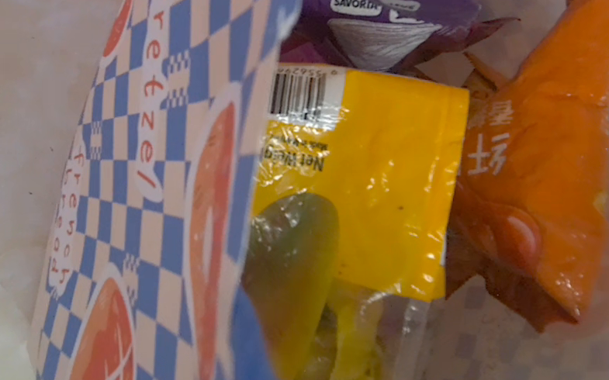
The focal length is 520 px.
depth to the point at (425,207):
185 millimetres
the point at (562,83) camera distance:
213 millimetres
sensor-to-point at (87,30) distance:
309 millimetres
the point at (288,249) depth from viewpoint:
185 millimetres
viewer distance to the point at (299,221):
185 millimetres
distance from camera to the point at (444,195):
185 millimetres
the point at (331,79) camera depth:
179 millimetres
